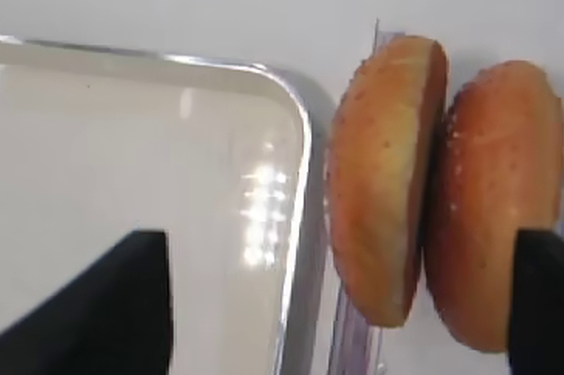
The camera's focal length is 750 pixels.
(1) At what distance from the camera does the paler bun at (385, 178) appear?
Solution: Approx. 19.7 centimeters
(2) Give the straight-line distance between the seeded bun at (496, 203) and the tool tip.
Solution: Approx. 9.6 centimeters
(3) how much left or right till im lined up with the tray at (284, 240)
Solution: Left 2.2 centimeters
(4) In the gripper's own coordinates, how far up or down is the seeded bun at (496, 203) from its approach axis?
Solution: Down 2.9 centimeters
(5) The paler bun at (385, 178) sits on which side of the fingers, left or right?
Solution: Right
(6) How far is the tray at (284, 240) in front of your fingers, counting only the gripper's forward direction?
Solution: Approx. 16.6 centimeters
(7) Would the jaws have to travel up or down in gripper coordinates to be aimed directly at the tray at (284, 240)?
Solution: Down
